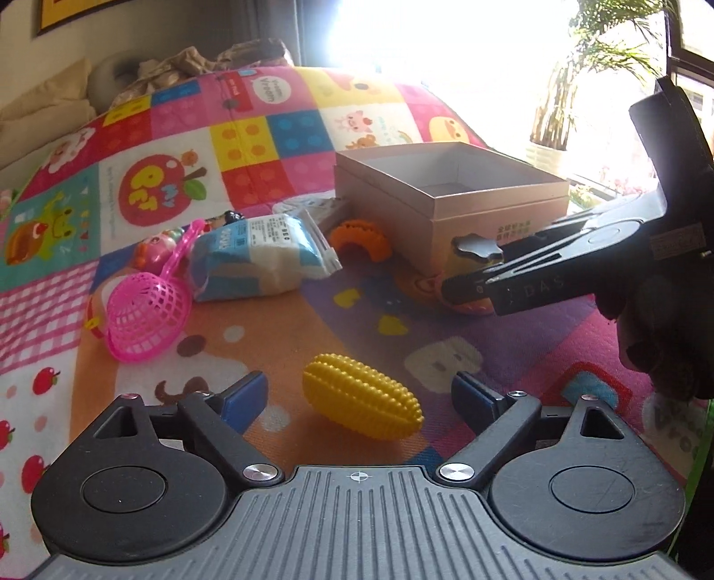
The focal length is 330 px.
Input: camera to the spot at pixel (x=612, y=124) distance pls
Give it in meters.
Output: 1.230
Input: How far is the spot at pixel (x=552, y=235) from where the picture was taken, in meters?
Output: 0.214
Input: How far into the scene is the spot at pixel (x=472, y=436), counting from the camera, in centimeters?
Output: 15.5
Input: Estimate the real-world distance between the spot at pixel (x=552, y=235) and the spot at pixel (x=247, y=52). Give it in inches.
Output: 36.6
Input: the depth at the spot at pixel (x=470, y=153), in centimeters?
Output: 42.9
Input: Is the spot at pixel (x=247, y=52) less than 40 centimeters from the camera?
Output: no
